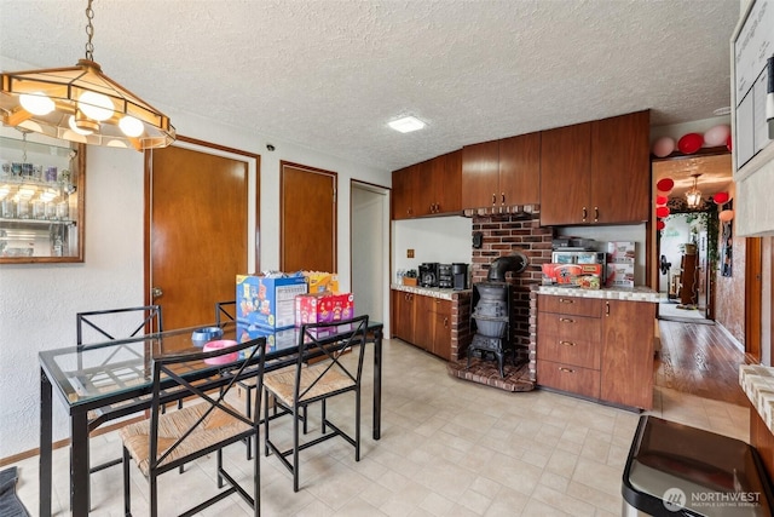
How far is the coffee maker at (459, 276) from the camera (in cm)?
411.3
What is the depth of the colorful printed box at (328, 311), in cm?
209.8
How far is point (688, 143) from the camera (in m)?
2.875
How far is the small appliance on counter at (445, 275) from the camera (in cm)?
424.6
